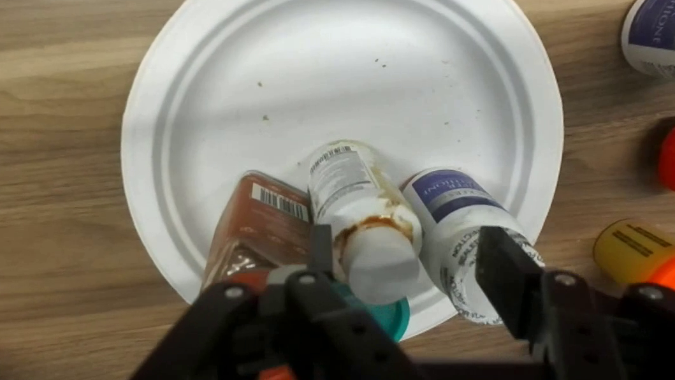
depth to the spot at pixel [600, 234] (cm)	29.1
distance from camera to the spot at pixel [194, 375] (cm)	8.8
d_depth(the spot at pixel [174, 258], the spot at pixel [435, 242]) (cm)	3.8
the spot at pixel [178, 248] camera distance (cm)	24.2
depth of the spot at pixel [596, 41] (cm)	24.3
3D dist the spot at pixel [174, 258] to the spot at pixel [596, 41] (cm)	24.4
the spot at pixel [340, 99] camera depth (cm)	23.6
